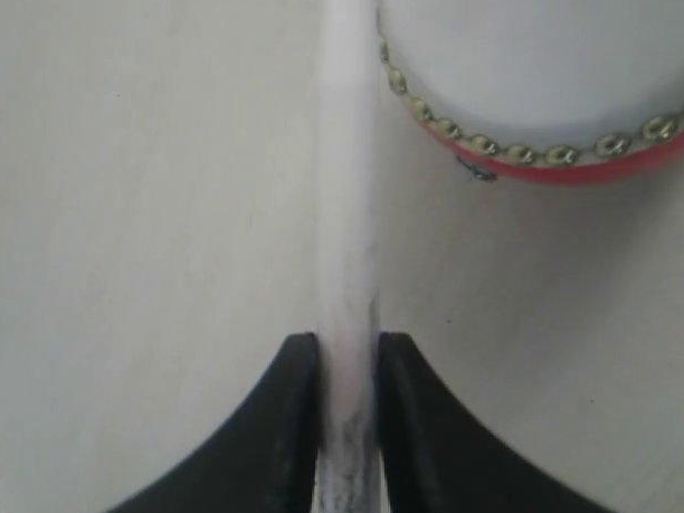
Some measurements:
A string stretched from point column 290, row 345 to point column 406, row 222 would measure 20 cm.
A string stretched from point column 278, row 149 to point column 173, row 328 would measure 16 cm.
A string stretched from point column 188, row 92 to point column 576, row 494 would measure 34 cm.
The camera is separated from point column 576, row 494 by 7 cm.
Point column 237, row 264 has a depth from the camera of 36 cm.
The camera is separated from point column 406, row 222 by 30 cm.
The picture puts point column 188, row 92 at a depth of 36 cm.
